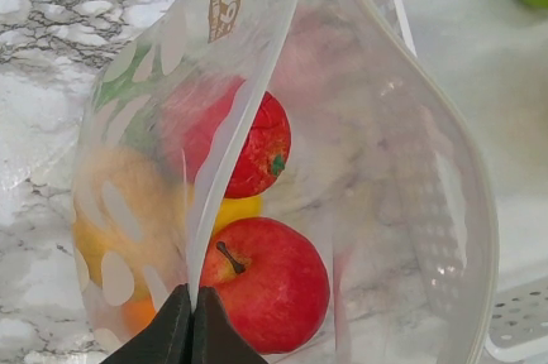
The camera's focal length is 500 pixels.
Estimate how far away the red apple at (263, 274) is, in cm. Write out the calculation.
Real size ≈ 7.5 cm
Opposite edges: (225, 227), (313, 335)
Size in the image = √((313 − 225)² + (335 − 227)²) = 139 px
Distance from the camera = focal length × real size ÷ size in the image = 500 × 7.5 ÷ 139 = 27.0 cm
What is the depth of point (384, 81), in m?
0.37
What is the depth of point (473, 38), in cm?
37.8
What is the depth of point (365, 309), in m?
0.39
